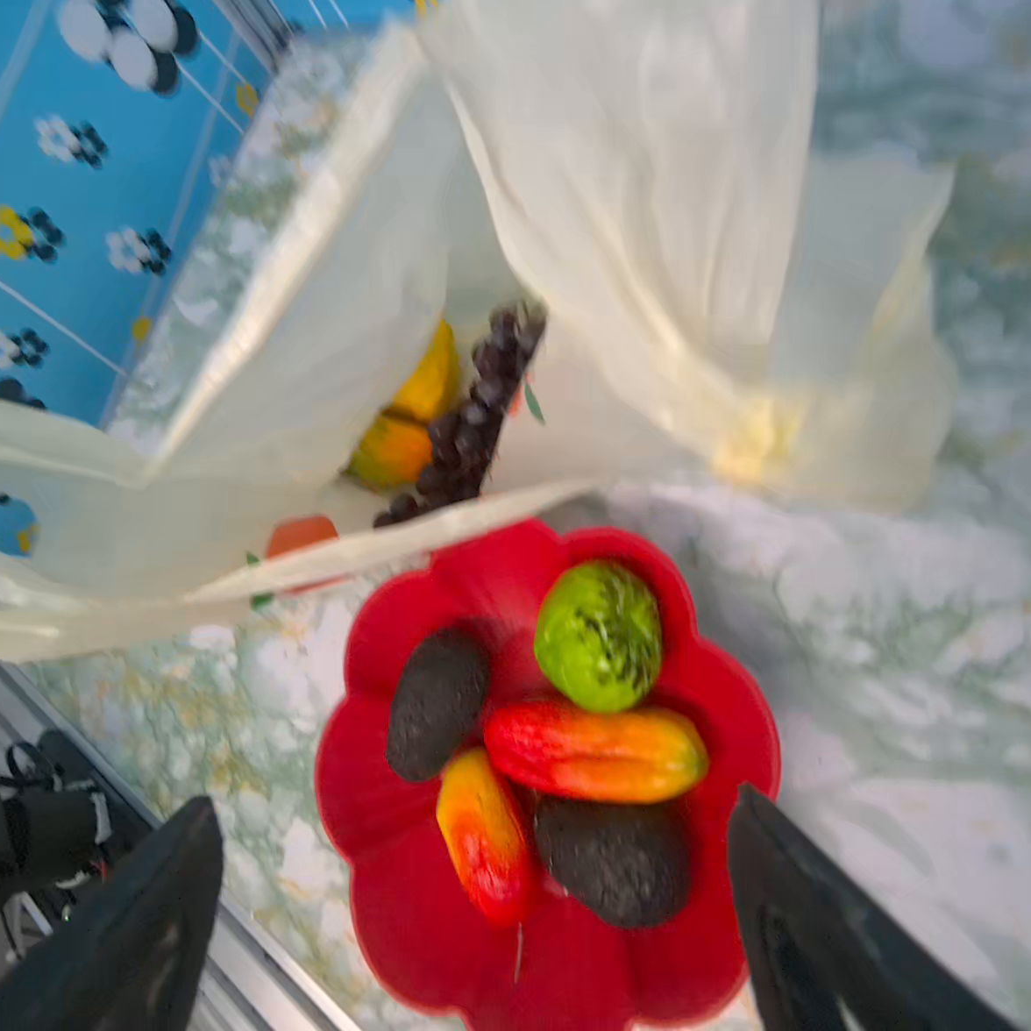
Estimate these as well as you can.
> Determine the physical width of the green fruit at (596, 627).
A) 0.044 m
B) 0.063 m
B
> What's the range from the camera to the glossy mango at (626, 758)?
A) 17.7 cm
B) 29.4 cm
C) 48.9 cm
B
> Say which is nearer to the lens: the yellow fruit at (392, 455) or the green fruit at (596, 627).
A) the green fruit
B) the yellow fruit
A
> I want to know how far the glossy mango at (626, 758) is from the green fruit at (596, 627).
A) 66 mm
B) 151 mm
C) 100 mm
A
